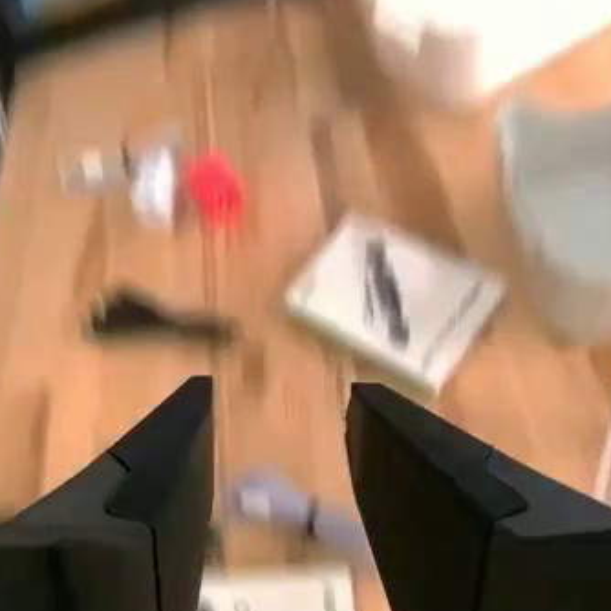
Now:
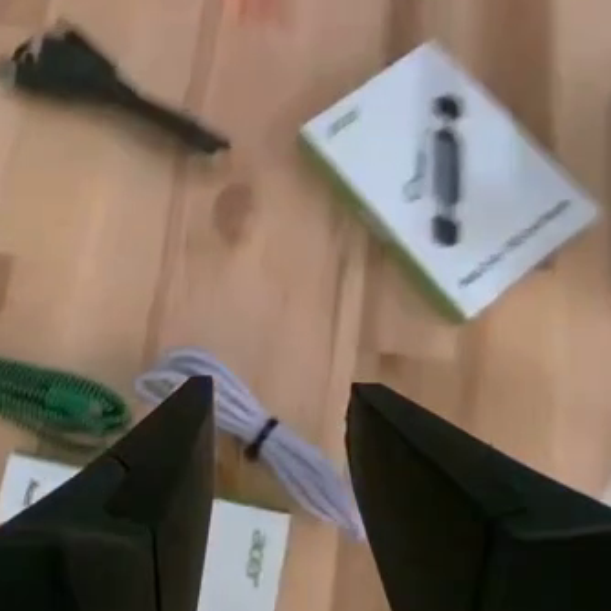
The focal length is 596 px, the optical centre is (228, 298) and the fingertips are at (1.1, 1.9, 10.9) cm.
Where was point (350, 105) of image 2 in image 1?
[310, 271]
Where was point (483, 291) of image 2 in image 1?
[440, 368]
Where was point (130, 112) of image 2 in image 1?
[171, 326]
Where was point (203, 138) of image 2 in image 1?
[223, 332]
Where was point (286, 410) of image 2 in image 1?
[325, 489]
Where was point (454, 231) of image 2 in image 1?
[406, 333]
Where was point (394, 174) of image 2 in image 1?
[353, 310]
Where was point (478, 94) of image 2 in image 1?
[394, 232]
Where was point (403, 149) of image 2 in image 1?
[354, 290]
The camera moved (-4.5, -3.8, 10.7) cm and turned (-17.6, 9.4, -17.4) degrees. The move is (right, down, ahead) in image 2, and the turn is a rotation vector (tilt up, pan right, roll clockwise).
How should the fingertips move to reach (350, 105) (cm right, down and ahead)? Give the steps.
Match in image 1: (310, 271)
Lens distortion: small
Corrected for the turn = (310, 271) rotated by (17.6, -9.4, 17.4) degrees = (248, 95)
Parallax in x = 248 - 350 = -102 px
Pixels from centre = 248 - 228 = 20 px
Depth = (focal length * move right - pixels from centre * move ahead) / parallax = (596 * (-4.5) - 20 * 10.7) / (-102) = (-2682 - 214) / (-102) = -2896 / (-102) = 28.4 cm
Right of the camera = (x - centre x) * depth / focal length = (350 - 228) * 28.4 / 596 = 5.8 cm
Down from the camera = (y - centre y) * depth / focal length = (105 - 298) * 28.4 / 596 = -9.2 cm
From the fingertips = (right, down, depth) - fingertips = (5.8, -9.2, 28.4) - (1.1, 1.9, 10.9) = (4.7, -11.1, 17.5) cm
Between the fingers? no
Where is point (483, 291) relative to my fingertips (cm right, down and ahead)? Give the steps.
Match in image 1: (440, 368)
Lens distortion: small
Corrected for the turn = (440, 368) rotated by (17.6, -9.4, 17.4) degrees = (334, 230)
Parallax in x = 334 - 483 = -149 px
Pixels from centre = 334 - 228 = 106 px
Depth = (focal length * move right - pixels from centre * move ahead) / parallax = (596 * (-4.5) - 106 * 10.7) / (-149) = (-2682 - 1134.2) / (-149) = -3816.2 / (-149) = 25.6 cm
Right of the camera = (x - centre x) * depth / focal length = (483 - 228) * 25.6 / 596 = 11.0 cm
Down from the camera = (y - centre y) * depth / focal length = (291 - 298) * 25.6 / 596 = -0.3 cm
From the fingertips = (right, down, depth) - fingertips = (11.0, -0.3, 25.6) - (1.1, 1.9, 10.9) = (9.9, -2.2, 14.7) cm
Between the fingers? no
